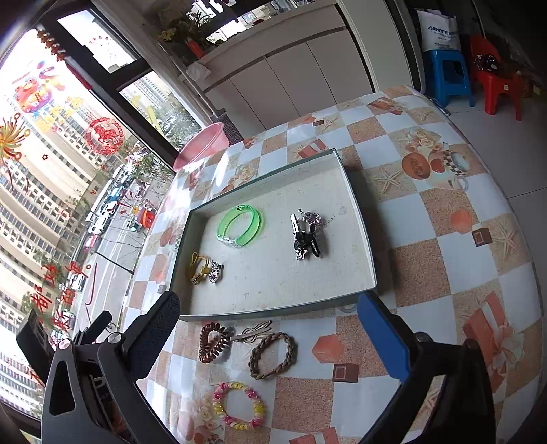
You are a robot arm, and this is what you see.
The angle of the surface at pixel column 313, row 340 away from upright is 90°.
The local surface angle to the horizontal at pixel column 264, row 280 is 1°.
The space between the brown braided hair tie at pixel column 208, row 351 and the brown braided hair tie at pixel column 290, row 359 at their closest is 0.043 m.
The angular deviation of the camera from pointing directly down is 46°.
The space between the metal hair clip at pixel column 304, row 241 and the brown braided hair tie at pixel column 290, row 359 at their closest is 0.089 m.
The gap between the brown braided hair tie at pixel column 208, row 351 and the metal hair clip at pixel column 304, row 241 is 0.128 m.
